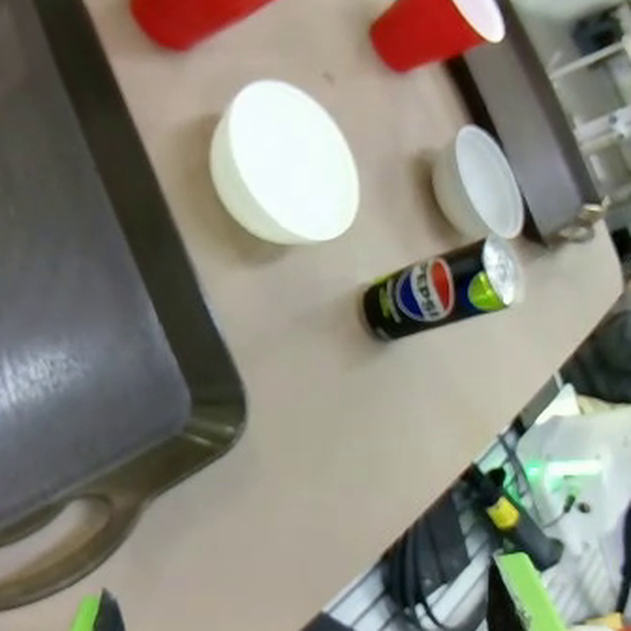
Could you tell me whether the can would fit into a gap 1 inch wide? Return JSON. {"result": false}
What's the spatial distance between the bowl seen at column 476, row 186 and the can seen at column 472, row 280 in inches? Return JSON. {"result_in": 8.6}
Between the can and the bowl seen at column 476, row 186, which is nearer the lens? Return JSON. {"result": "can"}
